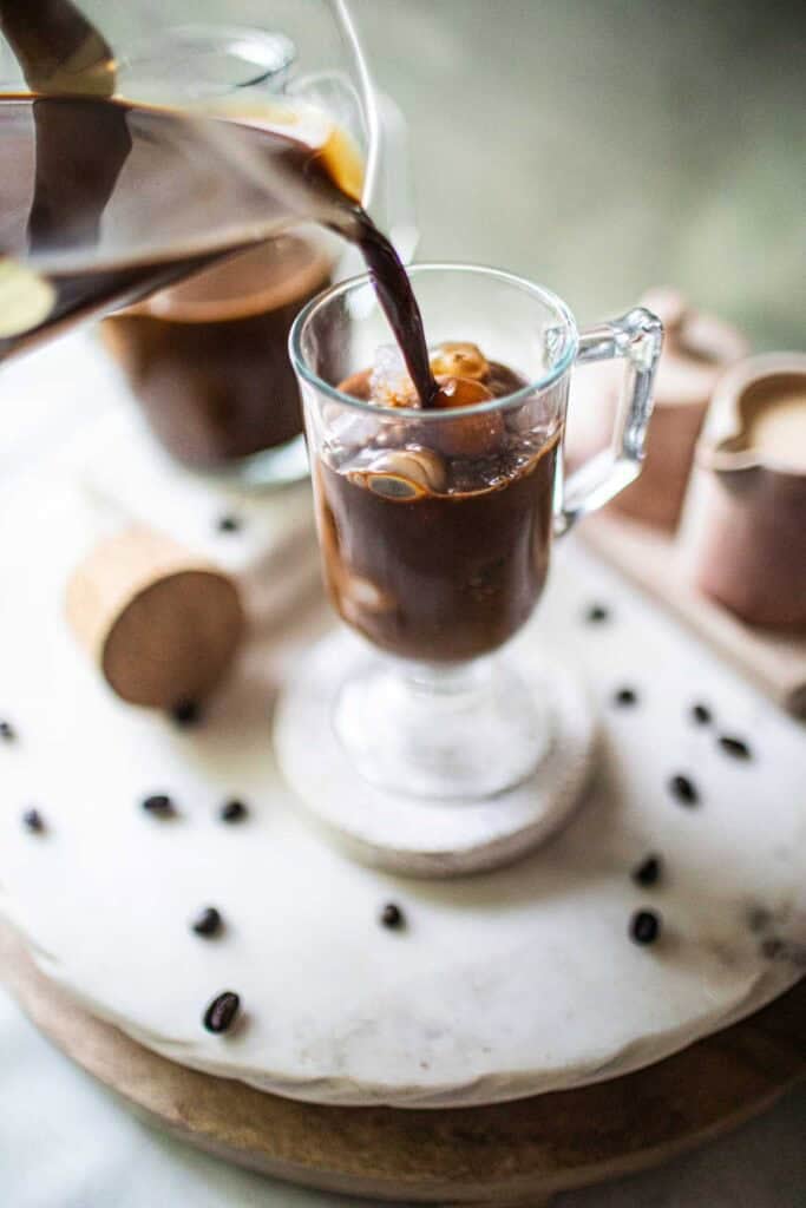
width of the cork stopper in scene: 53 mm
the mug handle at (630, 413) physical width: 24 mm
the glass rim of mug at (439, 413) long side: 71 mm
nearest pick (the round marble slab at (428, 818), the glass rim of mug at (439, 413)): The glass rim of mug
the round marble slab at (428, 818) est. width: 84 mm
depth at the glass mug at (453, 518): 406 mm
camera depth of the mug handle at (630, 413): 436 mm
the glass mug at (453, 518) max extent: 136 mm
